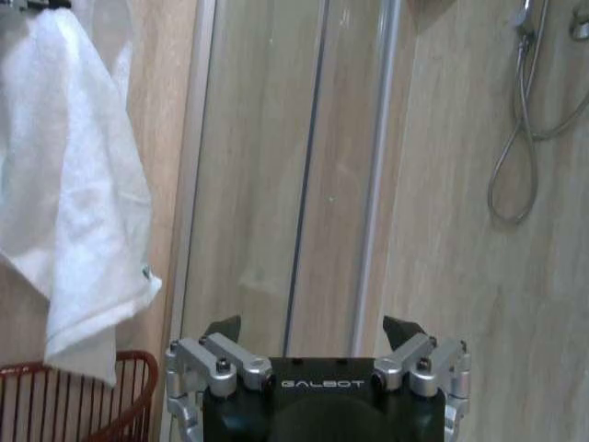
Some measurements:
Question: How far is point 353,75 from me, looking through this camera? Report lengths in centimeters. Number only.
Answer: 37.6

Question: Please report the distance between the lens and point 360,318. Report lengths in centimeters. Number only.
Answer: 36.3

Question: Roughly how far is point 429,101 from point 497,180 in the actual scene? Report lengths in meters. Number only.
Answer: 0.344

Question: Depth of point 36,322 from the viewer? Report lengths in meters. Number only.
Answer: 0.551

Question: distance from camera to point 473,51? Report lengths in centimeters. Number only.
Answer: 105.9

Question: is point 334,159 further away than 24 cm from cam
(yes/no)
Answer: yes

